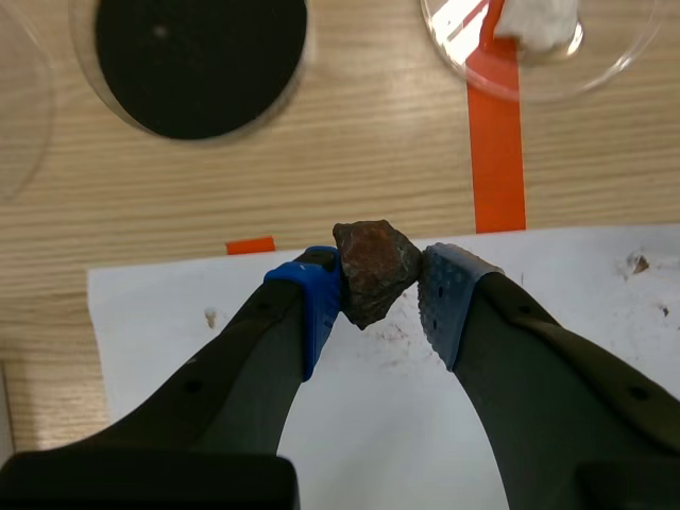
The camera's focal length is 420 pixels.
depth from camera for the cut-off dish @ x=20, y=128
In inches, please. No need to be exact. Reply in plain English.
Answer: The cut-off dish @ x=20, y=128 sits 7 inches from the camera.
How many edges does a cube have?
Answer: A cube has 12 edges.
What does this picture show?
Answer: It shows a gripper holding a small rough rock above a sheet of white paper, with round clear dishes nearby.
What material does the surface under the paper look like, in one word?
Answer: Wood
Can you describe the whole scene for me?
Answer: A gripper with two dark arms is holding a rough, reddish-brown rock between its tips. Below it is a white sheet of paper with scattered brown crumbs and smudges, lying on a surface with a wood-grain look. Round clear dishes sit along the far side, one with black contents and another with a whitish lump, and there are strips of orange-red tape.
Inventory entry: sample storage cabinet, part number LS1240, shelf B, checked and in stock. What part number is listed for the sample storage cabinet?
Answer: The part number listed is LS1240.
